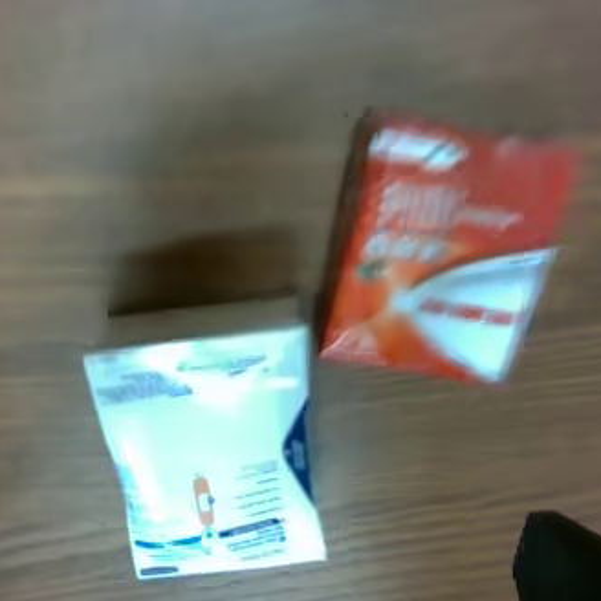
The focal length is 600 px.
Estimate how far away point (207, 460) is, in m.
0.227
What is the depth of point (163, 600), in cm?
30.5
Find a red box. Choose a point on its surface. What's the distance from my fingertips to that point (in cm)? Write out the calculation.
Where the fingertips would meet: at (224, 545), depth ≈ 9.5 cm
Red box: at (457, 193), depth ≈ 19.5 cm
Forward = object depth - fingertip depth = 19.5 - 9.5 = 10.0 cm
Right of the fingertips ≈ 7.6 cm
Down from the fingertips ≈ -7.9 cm
Total distance = √(forward² + right² + down²) = √(10.0² + 7.6² + (-7.9)²) = 14.8 cm
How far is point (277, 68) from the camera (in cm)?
20.9
